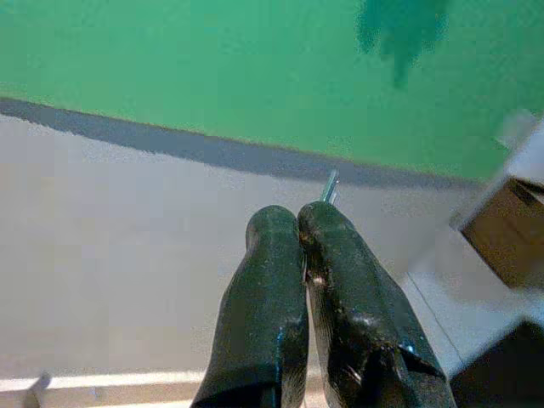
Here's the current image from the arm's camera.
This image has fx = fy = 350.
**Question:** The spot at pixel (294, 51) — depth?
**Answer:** roughly 30.3 centimetres

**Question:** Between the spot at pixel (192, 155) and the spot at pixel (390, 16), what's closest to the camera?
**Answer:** the spot at pixel (390, 16)

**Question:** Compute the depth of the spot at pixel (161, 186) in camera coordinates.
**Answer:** roughly 37.9 centimetres

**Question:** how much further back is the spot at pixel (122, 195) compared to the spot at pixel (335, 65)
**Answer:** roughly 6.0 centimetres

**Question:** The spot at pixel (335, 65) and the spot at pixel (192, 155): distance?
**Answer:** roughly 16.6 centimetres

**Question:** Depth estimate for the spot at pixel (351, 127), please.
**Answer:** roughly 36.5 centimetres

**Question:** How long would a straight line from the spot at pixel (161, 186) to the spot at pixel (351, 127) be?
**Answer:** roughly 21.5 centimetres

